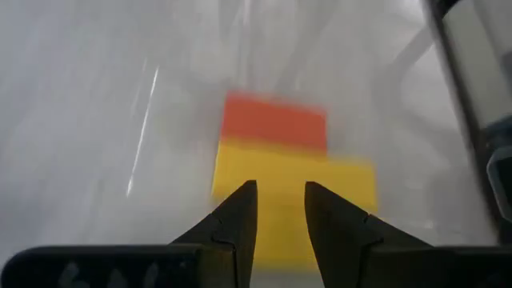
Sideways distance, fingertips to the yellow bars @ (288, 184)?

right: 0.7 centimetres

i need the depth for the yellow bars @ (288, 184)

roughly 14.8 centimetres

